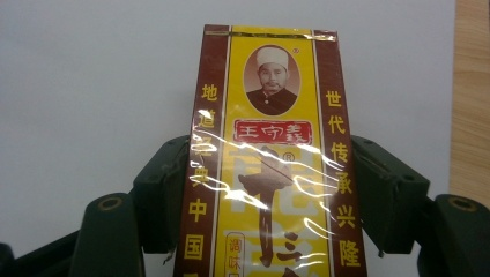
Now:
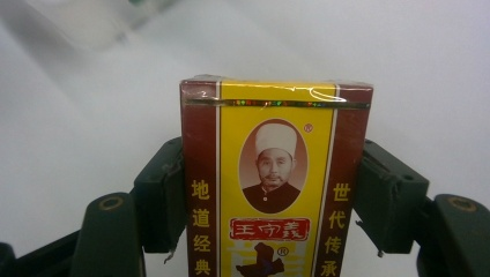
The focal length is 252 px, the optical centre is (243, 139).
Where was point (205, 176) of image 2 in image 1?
moved
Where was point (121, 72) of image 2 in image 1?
out of view
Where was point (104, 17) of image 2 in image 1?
out of view
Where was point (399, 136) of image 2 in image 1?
[144, 97]
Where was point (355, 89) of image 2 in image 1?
moved
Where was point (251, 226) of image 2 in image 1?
moved
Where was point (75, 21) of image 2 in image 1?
out of view
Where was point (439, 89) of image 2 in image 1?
[183, 40]
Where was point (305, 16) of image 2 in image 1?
[36, 11]
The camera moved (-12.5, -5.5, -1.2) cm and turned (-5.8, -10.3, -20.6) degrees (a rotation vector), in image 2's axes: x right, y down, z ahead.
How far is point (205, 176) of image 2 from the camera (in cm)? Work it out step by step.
In image 1: it moved, so can't triangulate
Depth: about 8.1 cm
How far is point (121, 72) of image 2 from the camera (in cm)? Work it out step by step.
In image 1: out of view, so can't triangulate
Depth: about 19.4 cm
